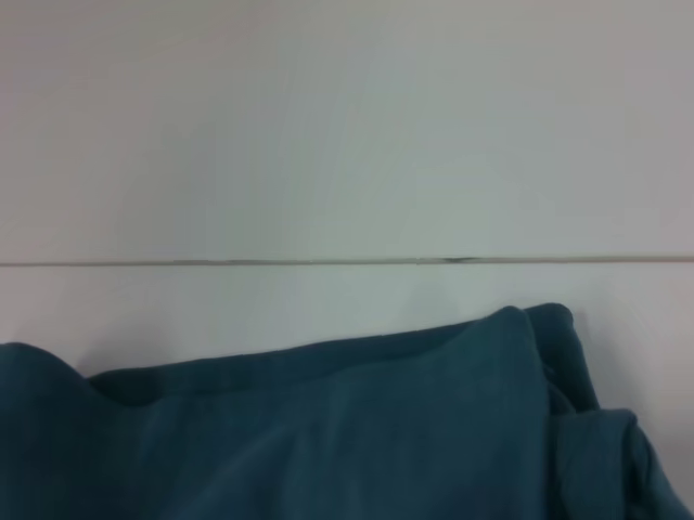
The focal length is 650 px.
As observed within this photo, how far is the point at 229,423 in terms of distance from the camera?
0.286 m

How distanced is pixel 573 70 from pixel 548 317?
0.540 feet

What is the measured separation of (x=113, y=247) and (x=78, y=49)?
207mm

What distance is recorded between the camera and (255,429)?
28.1 cm

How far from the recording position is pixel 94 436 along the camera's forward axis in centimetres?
29.3

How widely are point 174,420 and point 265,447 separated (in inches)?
1.84

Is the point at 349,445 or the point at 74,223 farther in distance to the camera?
the point at 74,223

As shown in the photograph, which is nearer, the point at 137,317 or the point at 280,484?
the point at 280,484

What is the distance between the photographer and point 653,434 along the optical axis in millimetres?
249

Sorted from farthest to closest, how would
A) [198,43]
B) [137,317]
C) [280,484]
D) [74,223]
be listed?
1. [198,43]
2. [74,223]
3. [137,317]
4. [280,484]

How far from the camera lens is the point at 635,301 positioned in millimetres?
282

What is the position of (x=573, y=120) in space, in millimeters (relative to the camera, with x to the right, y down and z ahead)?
(116, -75, 349)

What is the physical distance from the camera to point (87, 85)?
0.459m

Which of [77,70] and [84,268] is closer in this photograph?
[84,268]

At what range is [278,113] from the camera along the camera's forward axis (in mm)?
401

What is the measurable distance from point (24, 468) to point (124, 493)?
0.044m

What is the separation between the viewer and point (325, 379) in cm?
28.8

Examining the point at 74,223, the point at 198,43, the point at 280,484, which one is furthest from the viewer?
the point at 198,43

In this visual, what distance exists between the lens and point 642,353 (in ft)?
0.880

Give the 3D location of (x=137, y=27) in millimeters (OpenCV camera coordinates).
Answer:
(-160, -174, 489)

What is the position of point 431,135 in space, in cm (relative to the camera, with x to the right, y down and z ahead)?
(4.3, -7.0, 36.4)

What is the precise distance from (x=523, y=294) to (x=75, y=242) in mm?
245

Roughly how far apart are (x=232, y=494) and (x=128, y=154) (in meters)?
0.232
